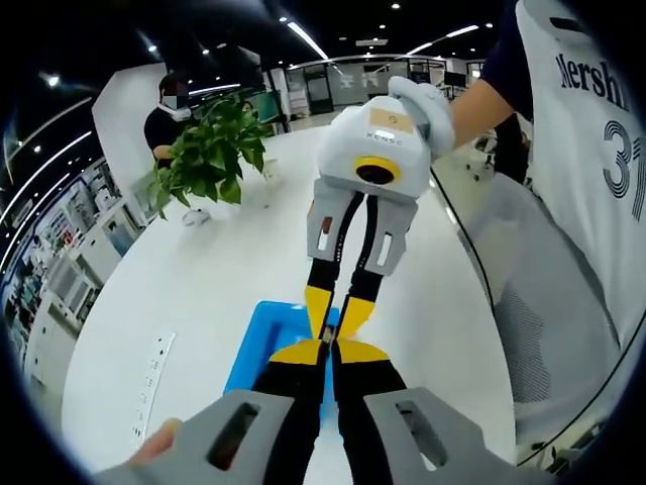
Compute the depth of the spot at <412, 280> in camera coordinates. 33.3 centimetres
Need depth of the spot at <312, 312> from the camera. 15.6 centimetres
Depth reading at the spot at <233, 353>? 28.2 centimetres
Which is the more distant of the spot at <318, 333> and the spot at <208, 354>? the spot at <208, 354>
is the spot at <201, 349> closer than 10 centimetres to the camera no
